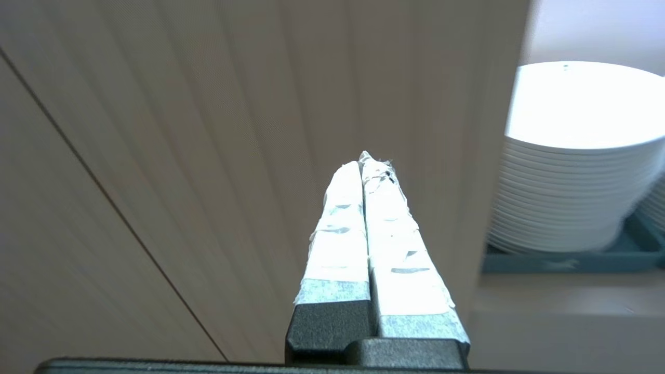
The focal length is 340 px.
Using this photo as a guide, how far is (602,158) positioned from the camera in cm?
40.0

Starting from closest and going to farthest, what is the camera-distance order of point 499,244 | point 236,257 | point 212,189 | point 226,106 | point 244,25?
point 244,25 → point 226,106 → point 212,189 → point 236,257 → point 499,244

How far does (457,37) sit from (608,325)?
1.565ft

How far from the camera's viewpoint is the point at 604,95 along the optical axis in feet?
1.580

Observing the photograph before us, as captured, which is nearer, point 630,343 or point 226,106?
point 226,106

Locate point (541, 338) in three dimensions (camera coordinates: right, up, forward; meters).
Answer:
(0.315, -0.228, 0.502)

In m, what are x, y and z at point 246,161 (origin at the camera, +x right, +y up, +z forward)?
(-0.089, 0.028, 0.340)

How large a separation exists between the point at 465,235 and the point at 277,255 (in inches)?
8.95

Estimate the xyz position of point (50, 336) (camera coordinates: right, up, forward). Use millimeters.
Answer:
(-566, -294, 660)

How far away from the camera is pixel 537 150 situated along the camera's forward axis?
15.97 inches

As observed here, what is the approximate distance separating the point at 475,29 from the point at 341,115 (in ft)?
0.402

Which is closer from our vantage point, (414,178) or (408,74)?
(408,74)

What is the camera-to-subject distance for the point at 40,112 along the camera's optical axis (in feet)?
1.087

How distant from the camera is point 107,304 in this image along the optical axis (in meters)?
0.555

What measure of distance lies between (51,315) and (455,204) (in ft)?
2.364

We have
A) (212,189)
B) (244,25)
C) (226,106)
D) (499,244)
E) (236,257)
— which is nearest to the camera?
(244,25)

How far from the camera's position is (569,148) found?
39.3 centimetres

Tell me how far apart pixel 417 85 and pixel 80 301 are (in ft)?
2.090

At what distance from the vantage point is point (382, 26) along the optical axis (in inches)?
9.81

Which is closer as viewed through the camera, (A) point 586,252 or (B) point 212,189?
(B) point 212,189

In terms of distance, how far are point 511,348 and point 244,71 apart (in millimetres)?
564

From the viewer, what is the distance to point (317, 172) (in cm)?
33.7

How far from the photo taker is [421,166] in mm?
319
